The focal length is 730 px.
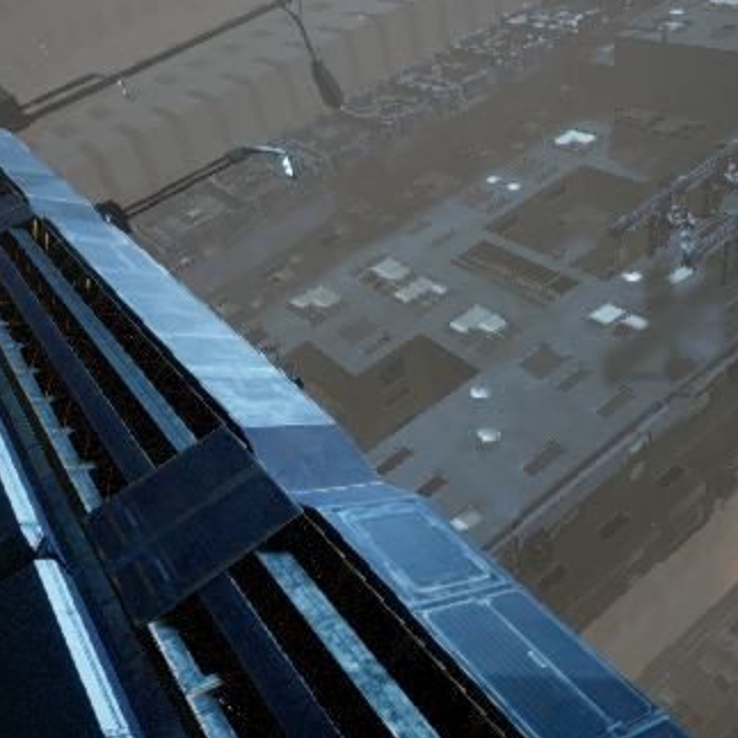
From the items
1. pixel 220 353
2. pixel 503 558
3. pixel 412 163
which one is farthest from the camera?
pixel 412 163

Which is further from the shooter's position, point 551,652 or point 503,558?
point 503,558

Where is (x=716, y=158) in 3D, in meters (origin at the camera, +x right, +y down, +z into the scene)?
(11.97, -7.51, 27.05)

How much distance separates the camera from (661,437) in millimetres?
24261

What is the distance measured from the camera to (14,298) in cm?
700

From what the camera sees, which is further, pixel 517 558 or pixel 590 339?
pixel 590 339

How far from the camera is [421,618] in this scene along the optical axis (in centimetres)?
401

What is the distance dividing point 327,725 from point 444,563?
1274 mm

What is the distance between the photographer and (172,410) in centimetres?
545

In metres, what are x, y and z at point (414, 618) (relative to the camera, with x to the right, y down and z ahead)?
(0.21, 1.27, 4.00)

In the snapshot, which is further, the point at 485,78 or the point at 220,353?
the point at 485,78

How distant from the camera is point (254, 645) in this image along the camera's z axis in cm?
393

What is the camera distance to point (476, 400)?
23965 mm

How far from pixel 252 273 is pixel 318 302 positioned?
13.8 feet

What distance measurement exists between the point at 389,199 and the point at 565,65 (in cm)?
1265

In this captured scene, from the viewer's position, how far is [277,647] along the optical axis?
12.8ft

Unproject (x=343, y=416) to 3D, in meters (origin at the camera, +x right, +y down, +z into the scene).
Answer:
(-1.04, 1.62, 26.54)

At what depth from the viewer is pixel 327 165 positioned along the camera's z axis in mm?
32465

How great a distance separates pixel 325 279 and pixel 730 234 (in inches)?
563

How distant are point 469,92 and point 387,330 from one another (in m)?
15.3

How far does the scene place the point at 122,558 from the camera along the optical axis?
4.44 m

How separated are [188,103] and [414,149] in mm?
22115

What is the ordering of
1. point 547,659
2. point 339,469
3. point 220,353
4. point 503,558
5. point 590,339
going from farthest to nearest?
point 590,339
point 503,558
point 220,353
point 339,469
point 547,659
